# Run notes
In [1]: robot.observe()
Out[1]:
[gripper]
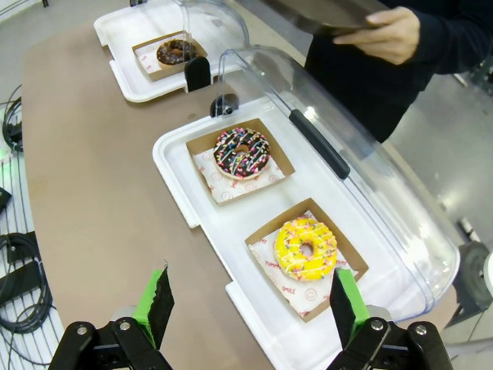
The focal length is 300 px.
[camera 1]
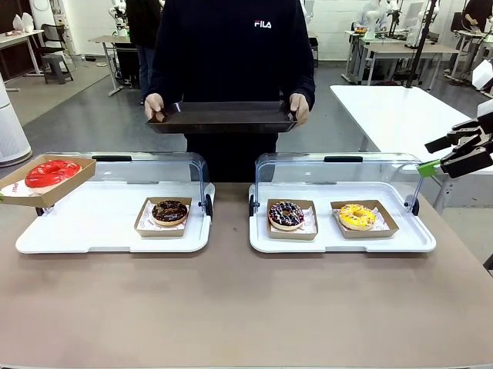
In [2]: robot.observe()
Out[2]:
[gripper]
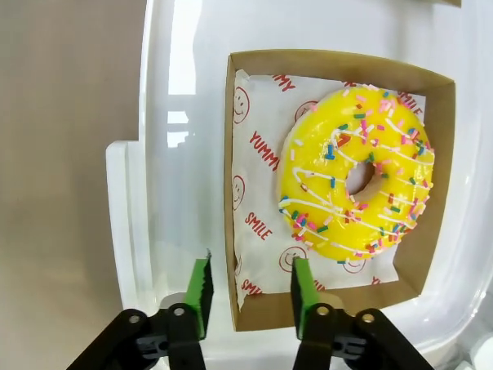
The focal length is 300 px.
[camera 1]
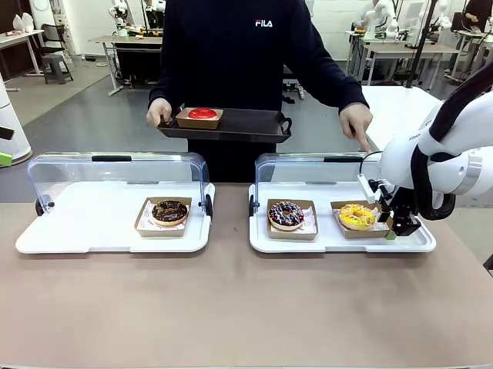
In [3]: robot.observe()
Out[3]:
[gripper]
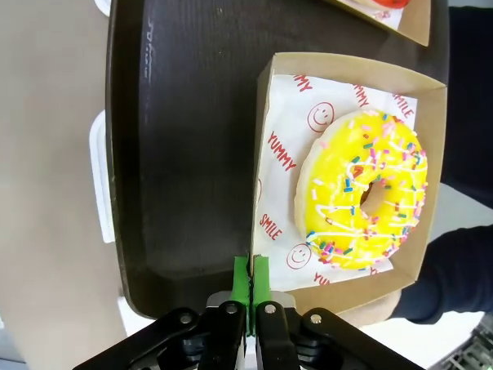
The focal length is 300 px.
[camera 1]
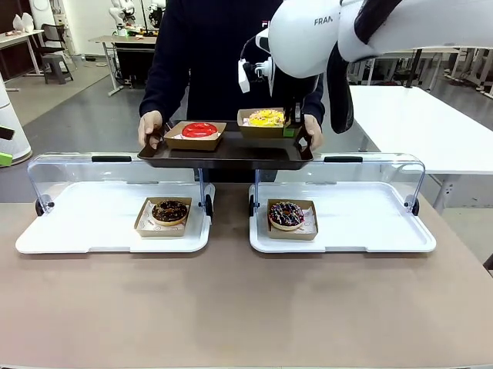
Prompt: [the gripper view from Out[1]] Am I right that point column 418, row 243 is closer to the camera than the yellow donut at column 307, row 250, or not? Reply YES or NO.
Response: YES

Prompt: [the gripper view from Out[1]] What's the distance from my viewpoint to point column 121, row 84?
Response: about 0.564 m

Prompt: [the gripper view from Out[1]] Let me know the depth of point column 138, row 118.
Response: about 0.551 m

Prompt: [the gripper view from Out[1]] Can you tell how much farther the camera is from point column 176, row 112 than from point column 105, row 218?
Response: about 0.120 m

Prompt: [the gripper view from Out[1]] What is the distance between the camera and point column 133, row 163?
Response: about 0.499 m

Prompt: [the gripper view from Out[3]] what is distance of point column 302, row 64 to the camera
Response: about 0.158 m

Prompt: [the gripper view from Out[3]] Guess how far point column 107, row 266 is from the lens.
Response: about 0.405 m

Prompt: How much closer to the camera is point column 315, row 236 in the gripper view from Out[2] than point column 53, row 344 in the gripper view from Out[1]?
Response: 0.302 m

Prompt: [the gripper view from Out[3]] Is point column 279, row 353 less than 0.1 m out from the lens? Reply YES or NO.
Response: YES

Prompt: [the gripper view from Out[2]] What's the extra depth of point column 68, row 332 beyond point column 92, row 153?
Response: about 0.029 m

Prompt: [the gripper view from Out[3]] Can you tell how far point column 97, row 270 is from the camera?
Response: about 0.401 m

